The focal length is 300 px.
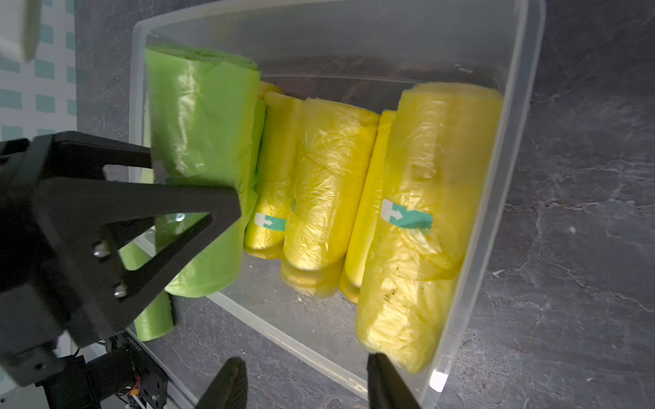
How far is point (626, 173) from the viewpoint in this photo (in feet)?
0.588

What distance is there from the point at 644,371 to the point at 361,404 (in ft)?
0.638

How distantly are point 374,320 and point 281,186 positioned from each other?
121mm

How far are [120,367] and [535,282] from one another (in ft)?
1.926

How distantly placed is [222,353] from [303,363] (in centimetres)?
13.5

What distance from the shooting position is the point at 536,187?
20.0cm

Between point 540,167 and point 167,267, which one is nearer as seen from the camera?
point 167,267

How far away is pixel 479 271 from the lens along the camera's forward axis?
0.444 feet

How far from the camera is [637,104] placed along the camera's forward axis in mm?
175

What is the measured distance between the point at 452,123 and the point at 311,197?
111mm

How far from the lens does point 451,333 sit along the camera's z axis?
14.0cm

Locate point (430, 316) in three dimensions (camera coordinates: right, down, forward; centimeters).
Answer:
(5.1, 5.2, 15.4)

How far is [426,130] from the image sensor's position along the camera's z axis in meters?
0.143

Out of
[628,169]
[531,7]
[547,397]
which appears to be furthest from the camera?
[547,397]

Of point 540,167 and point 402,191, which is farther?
point 540,167

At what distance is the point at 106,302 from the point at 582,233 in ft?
0.838

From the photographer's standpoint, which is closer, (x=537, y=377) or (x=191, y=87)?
(x=191, y=87)

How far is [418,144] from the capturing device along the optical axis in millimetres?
146

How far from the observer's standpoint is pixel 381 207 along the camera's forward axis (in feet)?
0.541

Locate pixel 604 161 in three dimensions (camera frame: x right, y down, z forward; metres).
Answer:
(0.156, -0.023, 0.183)

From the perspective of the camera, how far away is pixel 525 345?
8.26 inches

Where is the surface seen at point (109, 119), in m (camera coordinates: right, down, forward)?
(-0.373, -0.135, 0.484)

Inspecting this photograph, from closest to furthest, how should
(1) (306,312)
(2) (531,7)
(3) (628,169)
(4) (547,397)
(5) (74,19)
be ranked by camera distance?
(2) (531,7), (3) (628,169), (4) (547,397), (1) (306,312), (5) (74,19)
